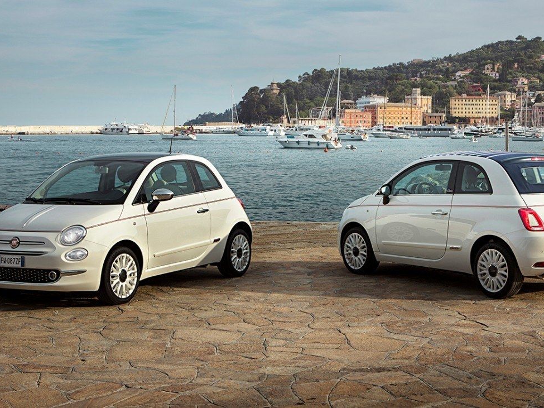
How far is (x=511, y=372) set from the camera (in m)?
5.77

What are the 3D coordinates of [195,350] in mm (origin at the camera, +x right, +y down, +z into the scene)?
(-647, 1234, 6509)

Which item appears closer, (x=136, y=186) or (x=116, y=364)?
(x=116, y=364)

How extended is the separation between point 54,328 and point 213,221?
290 cm

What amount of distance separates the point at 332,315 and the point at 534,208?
2.48 meters

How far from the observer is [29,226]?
26.6 feet

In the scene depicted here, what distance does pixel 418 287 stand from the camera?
9377mm

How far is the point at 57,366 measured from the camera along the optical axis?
6.10 m

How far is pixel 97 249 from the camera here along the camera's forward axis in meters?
8.05

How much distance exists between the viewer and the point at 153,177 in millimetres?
9183

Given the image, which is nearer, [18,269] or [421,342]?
[421,342]

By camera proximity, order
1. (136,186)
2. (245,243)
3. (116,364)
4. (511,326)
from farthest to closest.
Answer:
(245,243) > (136,186) > (511,326) > (116,364)

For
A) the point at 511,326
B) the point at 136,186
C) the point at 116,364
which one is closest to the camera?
the point at 116,364

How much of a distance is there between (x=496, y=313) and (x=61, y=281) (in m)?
4.44

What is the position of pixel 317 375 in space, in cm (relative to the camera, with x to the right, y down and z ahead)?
(34, 128, 573)

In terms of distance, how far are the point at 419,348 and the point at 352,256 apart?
3.95m

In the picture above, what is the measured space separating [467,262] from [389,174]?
64833 mm

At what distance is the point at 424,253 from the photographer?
30.4 ft

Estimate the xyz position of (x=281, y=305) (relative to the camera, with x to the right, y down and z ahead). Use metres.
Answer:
(0.10, 1.09, 8.36)

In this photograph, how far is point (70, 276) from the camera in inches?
311

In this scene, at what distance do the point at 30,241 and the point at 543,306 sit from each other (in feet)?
17.8

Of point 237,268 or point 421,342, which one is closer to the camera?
point 421,342

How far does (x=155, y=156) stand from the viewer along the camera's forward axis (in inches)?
373
